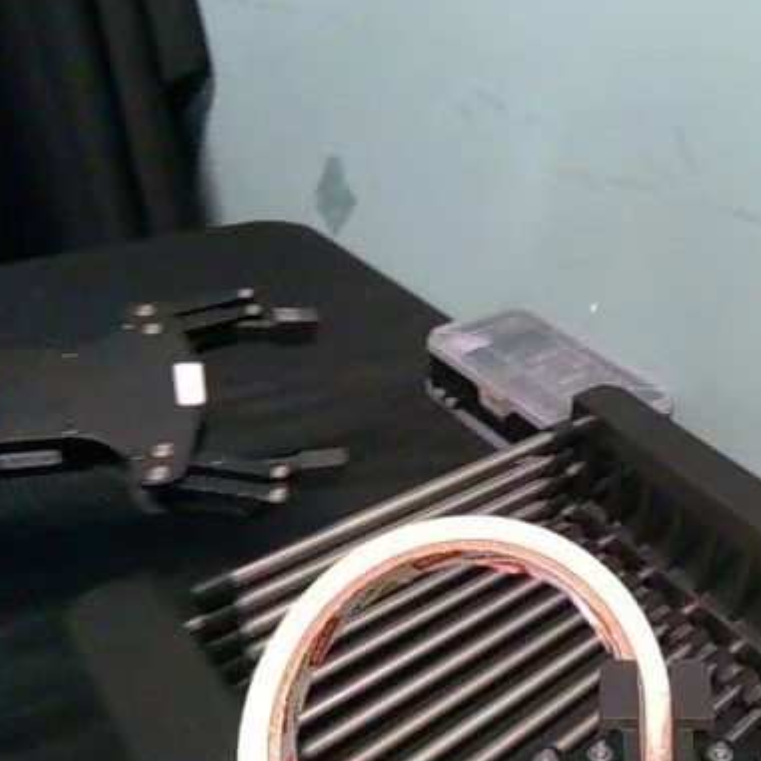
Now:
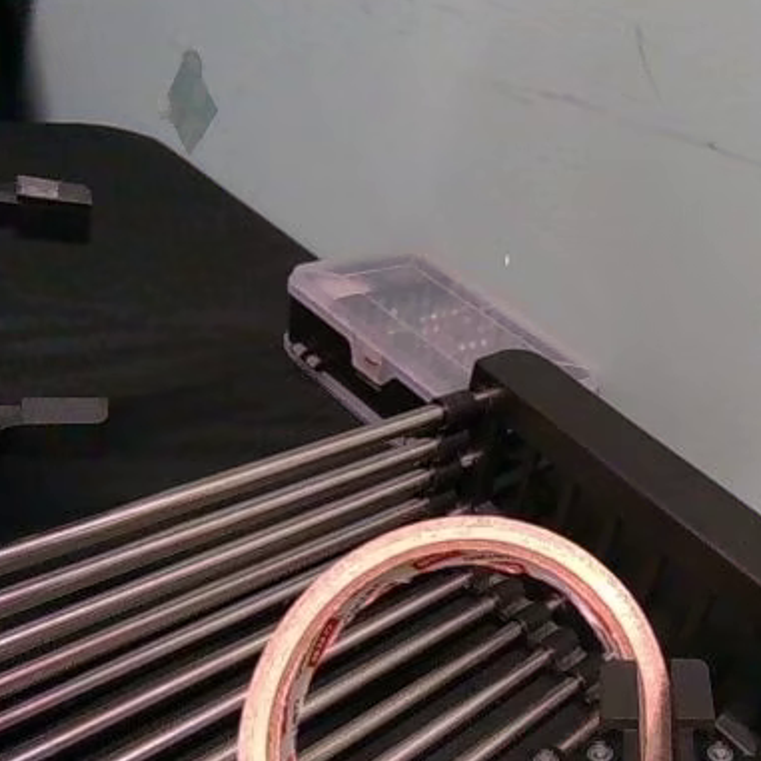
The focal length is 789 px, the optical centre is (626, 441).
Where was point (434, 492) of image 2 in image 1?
[551, 495]
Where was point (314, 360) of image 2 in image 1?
[452, 400]
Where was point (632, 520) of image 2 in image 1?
[694, 507]
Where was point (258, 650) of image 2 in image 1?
[437, 612]
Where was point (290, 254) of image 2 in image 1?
[426, 316]
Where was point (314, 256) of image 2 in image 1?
[446, 317]
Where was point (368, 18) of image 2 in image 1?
[472, 127]
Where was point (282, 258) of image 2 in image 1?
[420, 320]
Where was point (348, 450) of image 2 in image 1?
[488, 469]
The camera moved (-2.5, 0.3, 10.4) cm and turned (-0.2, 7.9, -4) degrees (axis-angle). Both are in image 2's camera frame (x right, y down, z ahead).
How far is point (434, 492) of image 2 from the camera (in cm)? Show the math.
Match in image 1: (551, 495)
Lens distortion: small
Corrected for the turn = (551, 495) rotated by (0.2, -7.9, 4) degrees = (436, 484)
Disparity in y = 484 − 492 = -8 px, too small to triangulate
Estimated depth ≈ 33.3 cm
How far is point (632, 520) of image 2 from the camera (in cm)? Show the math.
Match in image 1: (694, 507)
Lens distortion: small
Corrected for the turn = (694, 507) rotated by (0.2, -7.9, 4) degrees = (580, 505)
Disparity in x = 580 − 632 = -52 px
Pixels from centre = 580 − 626 = -46 px
Depth = (focal length × move right − pixels from centre × move ahead) / disparity = (789 × (-2.5) − (-46) × 10.4) / (-52) = (-1972.5 − (-478.4)) / (-52) = -1494.1 / (-52) = 28.7 cm
